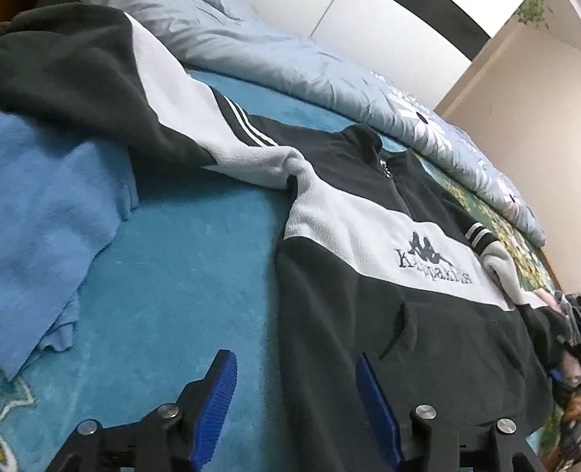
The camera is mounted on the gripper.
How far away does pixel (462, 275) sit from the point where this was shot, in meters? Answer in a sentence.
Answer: Relative to the camera, pixel (462, 275) sits at a depth of 0.329 m.
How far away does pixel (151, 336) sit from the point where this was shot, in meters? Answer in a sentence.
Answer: Relative to the camera, pixel (151, 336) sits at a depth of 0.143 m.
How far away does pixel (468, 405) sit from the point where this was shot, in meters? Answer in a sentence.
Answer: Relative to the camera, pixel (468, 405) sits at a depth of 0.181 m.
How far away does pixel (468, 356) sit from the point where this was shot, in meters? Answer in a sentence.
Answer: Relative to the camera, pixel (468, 356) sits at a depth of 0.223 m.
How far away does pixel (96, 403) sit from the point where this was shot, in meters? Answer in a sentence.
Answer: Relative to the camera, pixel (96, 403) sits at a depth of 0.102 m.
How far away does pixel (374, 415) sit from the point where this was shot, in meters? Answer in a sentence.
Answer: Relative to the camera, pixel (374, 415) sits at a depth of 0.077 m.
